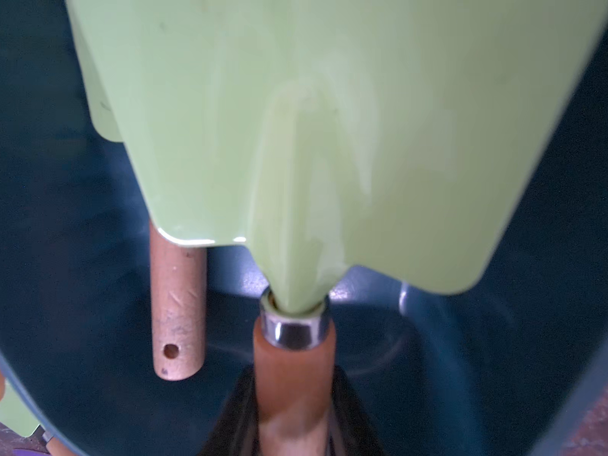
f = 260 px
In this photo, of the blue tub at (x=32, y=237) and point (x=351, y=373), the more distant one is point (x=351, y=373).
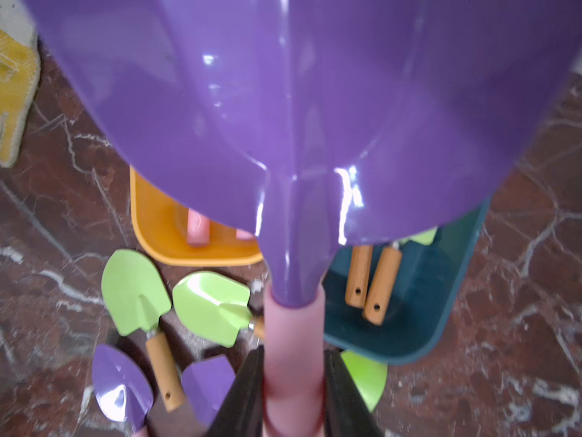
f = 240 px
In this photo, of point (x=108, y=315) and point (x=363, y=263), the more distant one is point (x=108, y=315).
